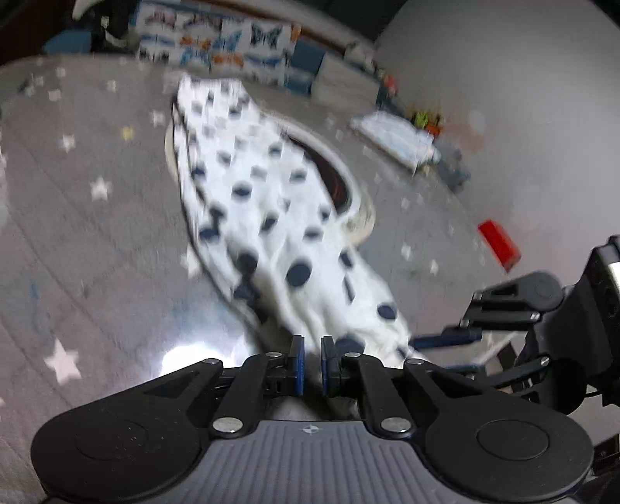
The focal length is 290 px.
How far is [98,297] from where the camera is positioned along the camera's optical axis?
0.161 m

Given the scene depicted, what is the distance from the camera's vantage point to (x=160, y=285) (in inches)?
7.57

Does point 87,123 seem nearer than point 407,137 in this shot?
Yes

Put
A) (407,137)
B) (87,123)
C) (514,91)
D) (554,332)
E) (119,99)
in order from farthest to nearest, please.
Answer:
1. (514,91)
2. (407,137)
3. (119,99)
4. (87,123)
5. (554,332)

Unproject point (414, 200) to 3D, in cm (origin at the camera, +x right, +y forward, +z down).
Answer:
(20.6, 53.6, -14.3)

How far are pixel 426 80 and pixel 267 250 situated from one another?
254.1 cm

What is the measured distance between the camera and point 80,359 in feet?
0.435

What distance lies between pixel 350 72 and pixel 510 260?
1714 millimetres

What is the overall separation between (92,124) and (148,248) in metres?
0.210

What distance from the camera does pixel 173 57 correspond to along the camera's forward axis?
1.104 m

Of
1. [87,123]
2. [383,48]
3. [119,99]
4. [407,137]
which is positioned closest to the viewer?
[87,123]

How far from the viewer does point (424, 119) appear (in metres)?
1.892

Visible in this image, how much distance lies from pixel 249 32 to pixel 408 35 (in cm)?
163.2

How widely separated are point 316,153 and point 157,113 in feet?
0.837

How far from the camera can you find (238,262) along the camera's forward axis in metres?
0.224

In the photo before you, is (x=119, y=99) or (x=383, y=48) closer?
(x=119, y=99)

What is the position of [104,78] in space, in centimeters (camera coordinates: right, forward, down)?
(-33.8, 29.3, -31.6)

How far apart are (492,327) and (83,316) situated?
326mm

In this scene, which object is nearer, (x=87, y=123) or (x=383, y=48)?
(x=87, y=123)

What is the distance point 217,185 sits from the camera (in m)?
0.266

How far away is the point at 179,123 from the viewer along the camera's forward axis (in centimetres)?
31.2

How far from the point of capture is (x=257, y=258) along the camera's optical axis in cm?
21.9

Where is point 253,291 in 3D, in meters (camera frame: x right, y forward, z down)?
(-0.044, 0.218, 0.014)
